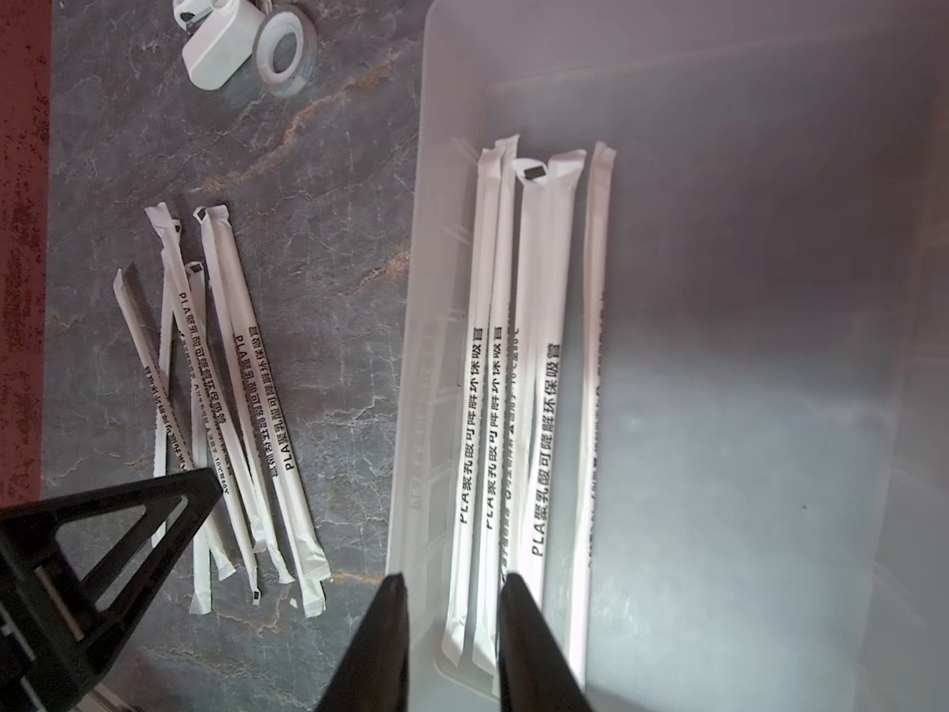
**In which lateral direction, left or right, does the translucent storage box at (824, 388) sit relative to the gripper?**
Right

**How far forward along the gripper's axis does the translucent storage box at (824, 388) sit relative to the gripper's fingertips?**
2.8 in

